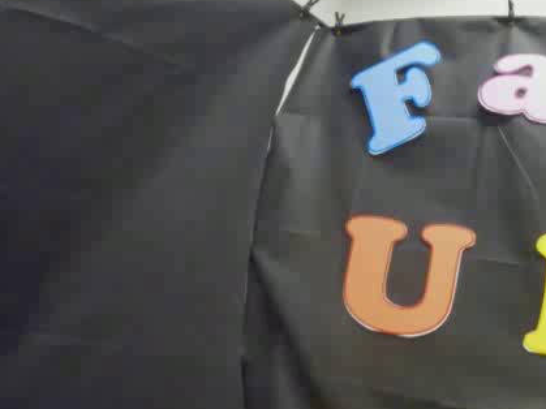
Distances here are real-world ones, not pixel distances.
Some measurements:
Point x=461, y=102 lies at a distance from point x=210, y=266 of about 813 millimetres.
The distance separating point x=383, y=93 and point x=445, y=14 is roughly 431 millimetres.
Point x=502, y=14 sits 1083 millimetres from the camera.
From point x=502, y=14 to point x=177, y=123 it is 1020 millimetres.
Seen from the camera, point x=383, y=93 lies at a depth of 1158 millimetres.
